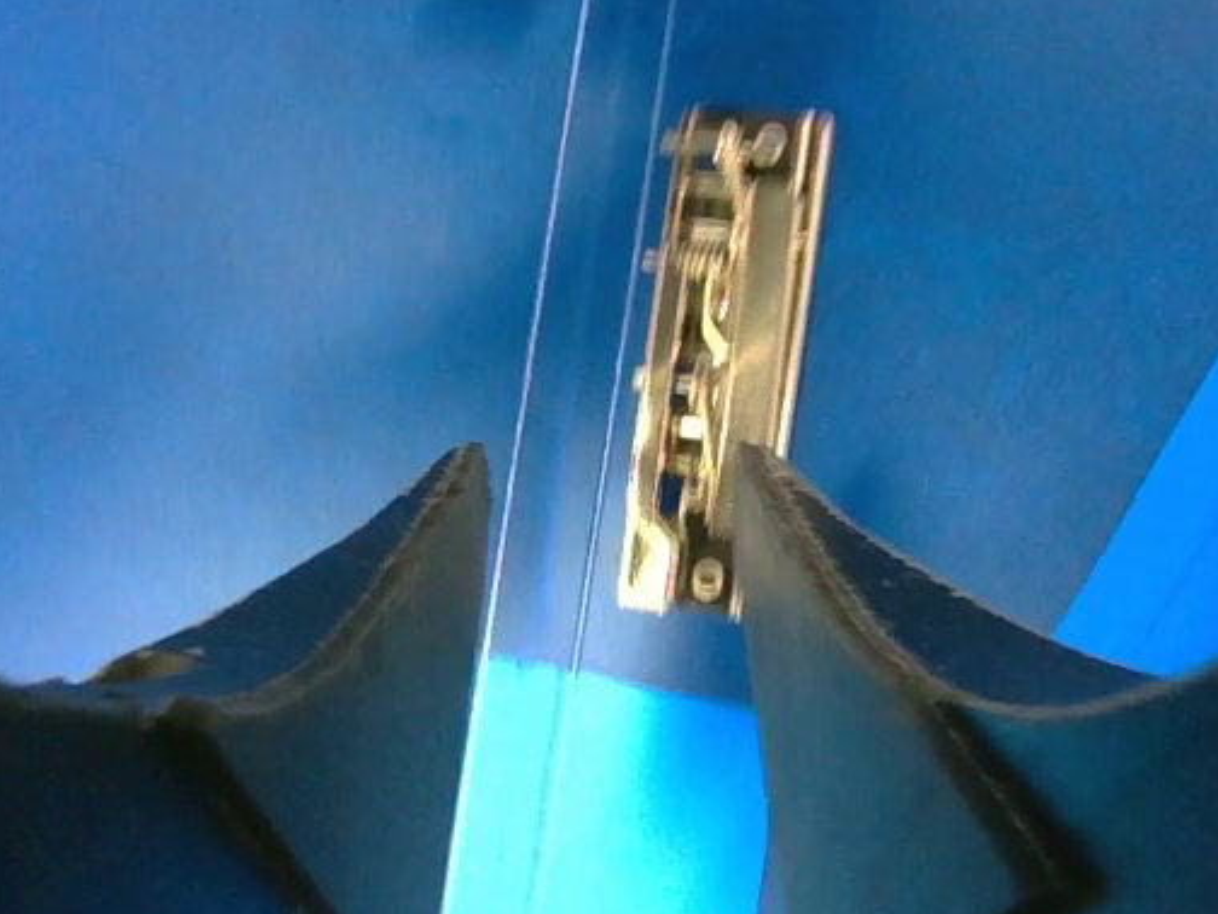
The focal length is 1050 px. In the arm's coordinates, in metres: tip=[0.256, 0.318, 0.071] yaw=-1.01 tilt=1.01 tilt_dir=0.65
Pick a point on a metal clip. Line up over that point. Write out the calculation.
Metal clip: at (723, 344)
Going straight down, the gripper lands at: (656, 469)
Offset right in the image: about 0.013 m
Offset up in the image: about 0.025 m
Image right, in the arm's axes = (cos(yaw), sin(yaw)) = (cos(-1.01), sin(-1.01)) = (0.532, -0.847)
Image up, in the arm's axes = (-sin(yaw), cos(yaw)) = (0.847, 0.532)
Move = offset right * image right + offset up * image up = 0.013 * (0.532, -0.847) + 0.025 * (0.847, 0.532) = (0.028, 0.002) m
Goal = tip + move = (0.256, 0.318) + (0.028, 0.002) = (0.284, 0.320) m
Length of the move = sqrt(0.028^2 + 0.002^2) = 0.028 m
Lined up before the move (within 0.02 m)? 0.028 >= 0.02, so no
